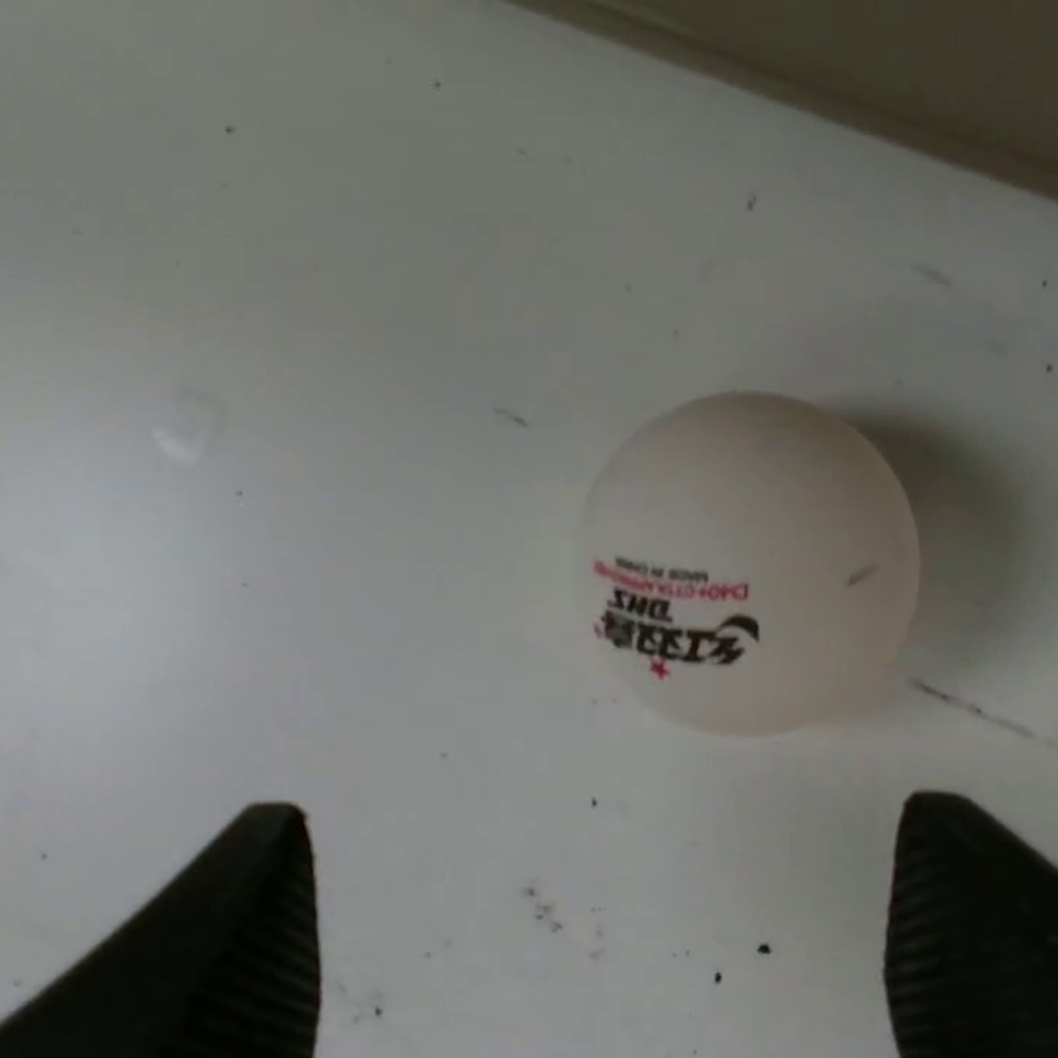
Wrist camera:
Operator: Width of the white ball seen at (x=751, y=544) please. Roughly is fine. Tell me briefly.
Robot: Approximately 38 mm.
